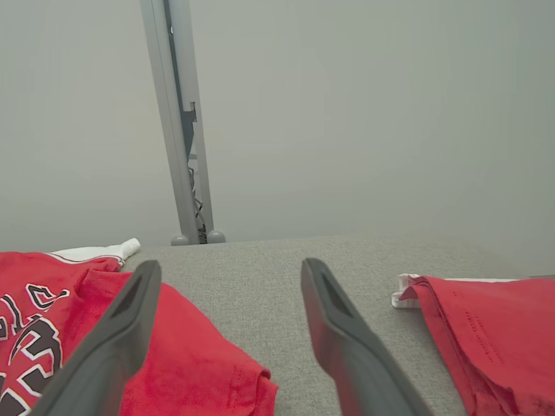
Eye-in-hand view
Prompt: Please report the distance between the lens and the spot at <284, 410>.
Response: 0.21 m

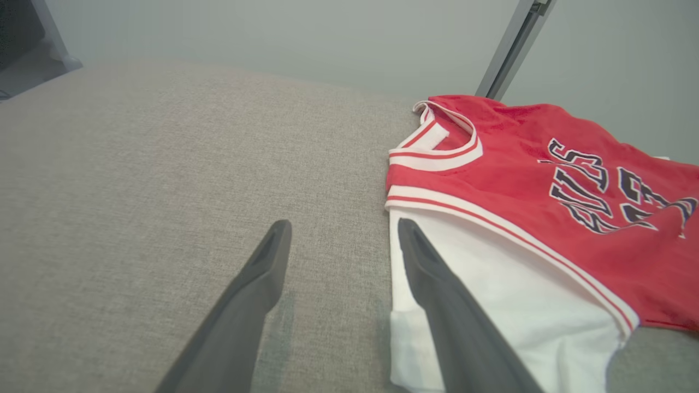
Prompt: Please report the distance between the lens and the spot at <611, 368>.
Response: 0.14 m

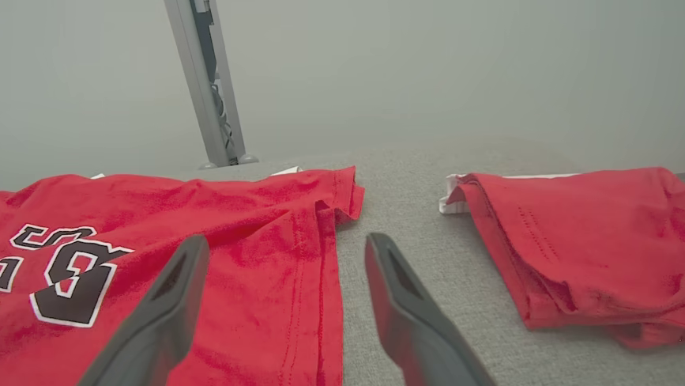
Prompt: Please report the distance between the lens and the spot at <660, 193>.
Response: 0.27 m

